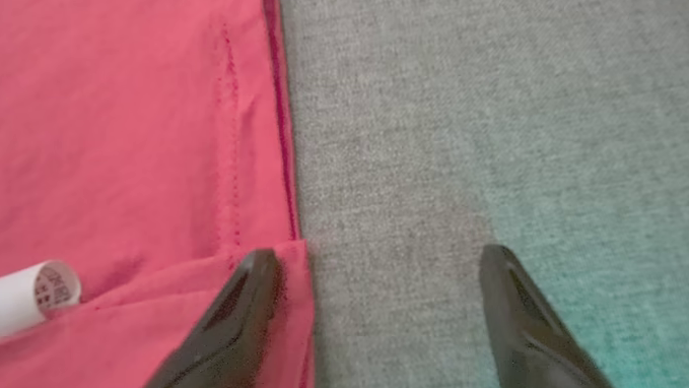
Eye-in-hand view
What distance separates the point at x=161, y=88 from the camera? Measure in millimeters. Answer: Close to 140 mm.
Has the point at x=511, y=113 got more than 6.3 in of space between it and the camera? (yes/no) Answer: no
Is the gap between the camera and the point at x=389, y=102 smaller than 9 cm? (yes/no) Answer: no
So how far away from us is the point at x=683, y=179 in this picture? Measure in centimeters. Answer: Close to 9.9 cm.
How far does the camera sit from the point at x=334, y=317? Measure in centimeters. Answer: Close to 10.2 cm.
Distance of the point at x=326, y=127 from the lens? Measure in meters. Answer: That's 0.124 m.
